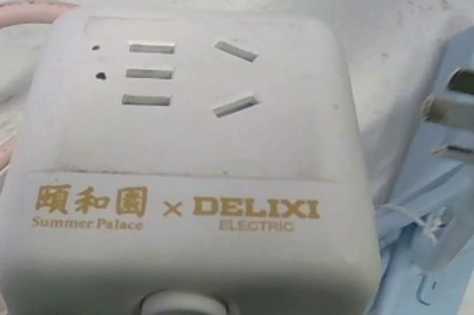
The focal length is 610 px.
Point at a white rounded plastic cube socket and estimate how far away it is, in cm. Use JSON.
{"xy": [183, 252], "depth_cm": 8.1}
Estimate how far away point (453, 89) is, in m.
0.142
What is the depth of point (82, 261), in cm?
8.0
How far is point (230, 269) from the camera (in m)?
0.081
